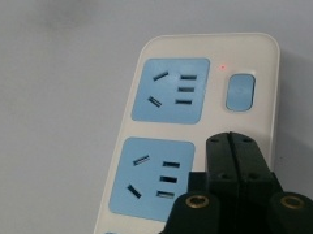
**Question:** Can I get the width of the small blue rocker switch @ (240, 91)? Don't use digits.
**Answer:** One centimetre

